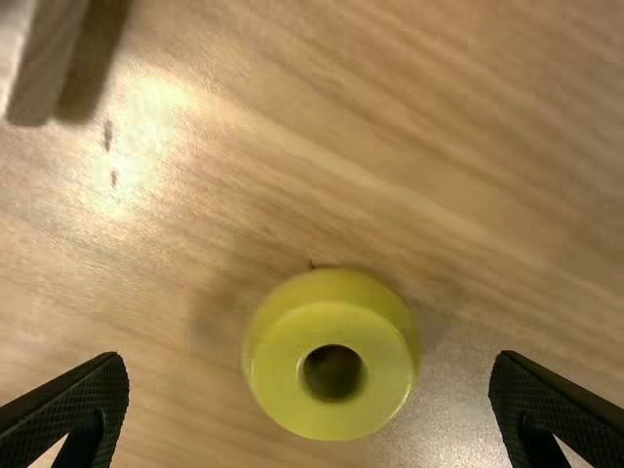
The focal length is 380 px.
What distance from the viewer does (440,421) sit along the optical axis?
0.126m

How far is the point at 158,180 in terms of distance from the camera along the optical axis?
0.348 ft

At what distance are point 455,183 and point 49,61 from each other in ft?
0.348

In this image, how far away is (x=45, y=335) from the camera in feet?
0.397

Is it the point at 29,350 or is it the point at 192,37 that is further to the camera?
the point at 29,350

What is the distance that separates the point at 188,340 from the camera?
0.393ft

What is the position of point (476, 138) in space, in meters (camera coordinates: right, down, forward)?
(0.046, -0.026, 0.101)

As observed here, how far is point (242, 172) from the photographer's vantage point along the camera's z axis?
10.5 cm

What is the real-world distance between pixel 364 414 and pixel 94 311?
0.287ft

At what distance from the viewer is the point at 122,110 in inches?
3.98

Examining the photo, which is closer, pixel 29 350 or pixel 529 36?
pixel 529 36

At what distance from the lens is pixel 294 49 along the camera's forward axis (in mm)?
96

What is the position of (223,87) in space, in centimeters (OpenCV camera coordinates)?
(-2.2, -3.9, 9.9)

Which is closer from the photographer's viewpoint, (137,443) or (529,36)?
(529,36)

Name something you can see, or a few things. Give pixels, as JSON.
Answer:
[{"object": "yellow ring", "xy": [331, 391]}]

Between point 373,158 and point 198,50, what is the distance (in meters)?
0.054

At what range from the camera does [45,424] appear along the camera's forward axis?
68 mm
